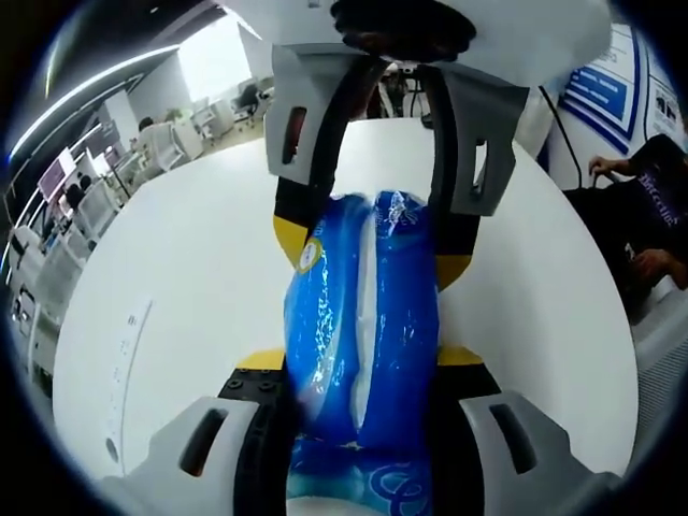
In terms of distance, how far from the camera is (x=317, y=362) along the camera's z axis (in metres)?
0.079

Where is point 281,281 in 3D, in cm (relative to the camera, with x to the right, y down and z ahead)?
(-6.5, 2.8, 19.6)

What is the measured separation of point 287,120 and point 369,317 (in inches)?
3.36

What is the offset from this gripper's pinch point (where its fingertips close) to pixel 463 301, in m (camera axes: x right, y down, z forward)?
(0.088, -0.010, 0.035)

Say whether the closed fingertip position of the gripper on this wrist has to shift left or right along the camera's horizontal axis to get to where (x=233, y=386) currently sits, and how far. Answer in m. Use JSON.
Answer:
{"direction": "left", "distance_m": 0.041}

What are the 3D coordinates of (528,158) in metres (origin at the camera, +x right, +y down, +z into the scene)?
(0.300, -0.156, 0.283)

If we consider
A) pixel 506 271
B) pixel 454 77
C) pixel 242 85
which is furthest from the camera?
pixel 242 85

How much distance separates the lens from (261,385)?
6.7 centimetres

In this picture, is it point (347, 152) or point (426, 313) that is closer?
point (426, 313)

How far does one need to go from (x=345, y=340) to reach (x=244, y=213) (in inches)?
9.91

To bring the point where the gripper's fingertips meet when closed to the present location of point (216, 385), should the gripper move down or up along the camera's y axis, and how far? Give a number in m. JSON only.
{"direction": "down", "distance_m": 0.060}

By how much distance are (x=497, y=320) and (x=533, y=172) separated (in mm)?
268

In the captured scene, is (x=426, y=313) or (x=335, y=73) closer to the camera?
(x=335, y=73)

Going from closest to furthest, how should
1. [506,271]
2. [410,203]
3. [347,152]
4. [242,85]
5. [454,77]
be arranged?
[454,77] → [410,203] → [506,271] → [347,152] → [242,85]

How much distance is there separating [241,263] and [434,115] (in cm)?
21.6

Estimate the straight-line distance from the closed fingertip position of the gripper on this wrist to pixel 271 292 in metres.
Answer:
0.096

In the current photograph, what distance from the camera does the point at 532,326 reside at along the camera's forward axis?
0.432ft

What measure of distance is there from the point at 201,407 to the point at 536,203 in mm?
342

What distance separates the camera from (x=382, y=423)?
63 mm

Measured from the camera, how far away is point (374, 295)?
0.298 ft

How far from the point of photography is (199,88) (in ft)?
9.414

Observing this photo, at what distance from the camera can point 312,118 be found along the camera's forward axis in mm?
77

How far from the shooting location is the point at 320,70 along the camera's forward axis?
0.205 feet

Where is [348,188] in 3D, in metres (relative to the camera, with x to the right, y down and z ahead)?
(-0.006, -0.074, 0.271)

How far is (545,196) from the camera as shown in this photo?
0.221 metres

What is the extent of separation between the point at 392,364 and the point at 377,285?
0.033 m

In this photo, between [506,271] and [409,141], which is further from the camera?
[409,141]
